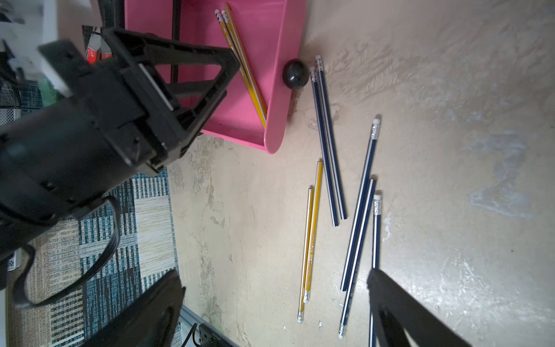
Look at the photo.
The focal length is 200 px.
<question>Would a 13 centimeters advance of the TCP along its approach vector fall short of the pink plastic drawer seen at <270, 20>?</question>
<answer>yes</answer>
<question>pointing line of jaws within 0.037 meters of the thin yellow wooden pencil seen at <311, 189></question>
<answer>no</answer>
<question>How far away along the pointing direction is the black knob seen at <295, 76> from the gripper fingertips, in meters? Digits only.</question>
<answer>0.175</answer>
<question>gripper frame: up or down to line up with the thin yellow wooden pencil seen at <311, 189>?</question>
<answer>down</answer>
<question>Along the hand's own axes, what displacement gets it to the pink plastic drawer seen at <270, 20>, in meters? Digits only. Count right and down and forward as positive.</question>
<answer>-0.007, -0.140, 0.253</answer>
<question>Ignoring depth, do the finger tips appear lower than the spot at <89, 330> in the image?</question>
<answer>no</answer>
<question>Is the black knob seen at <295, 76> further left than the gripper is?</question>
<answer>no</answer>
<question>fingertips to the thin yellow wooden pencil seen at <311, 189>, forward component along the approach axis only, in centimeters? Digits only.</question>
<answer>16.6</answer>
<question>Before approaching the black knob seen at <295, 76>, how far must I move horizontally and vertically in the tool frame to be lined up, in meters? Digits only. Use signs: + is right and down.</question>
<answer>0.022, -0.079</answer>
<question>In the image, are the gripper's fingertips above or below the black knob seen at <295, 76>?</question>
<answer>below</answer>
